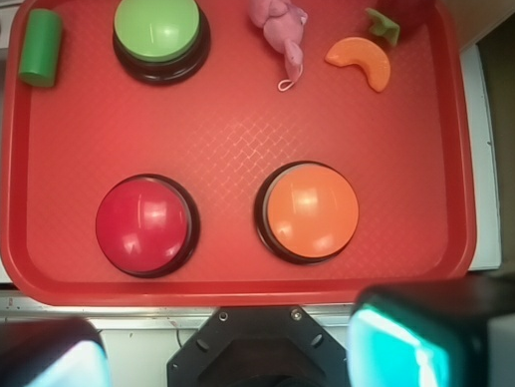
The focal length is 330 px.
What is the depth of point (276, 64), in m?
0.290
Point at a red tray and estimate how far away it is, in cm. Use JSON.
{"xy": [229, 126], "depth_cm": 28.6}
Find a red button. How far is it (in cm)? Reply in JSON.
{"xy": [143, 221], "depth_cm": 24.3}
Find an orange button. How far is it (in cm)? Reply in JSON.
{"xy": [310, 210], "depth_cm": 24.7}
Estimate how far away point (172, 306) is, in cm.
26.6
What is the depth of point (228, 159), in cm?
28.4
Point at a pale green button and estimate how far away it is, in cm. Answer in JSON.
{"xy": [158, 21], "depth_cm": 25.7}
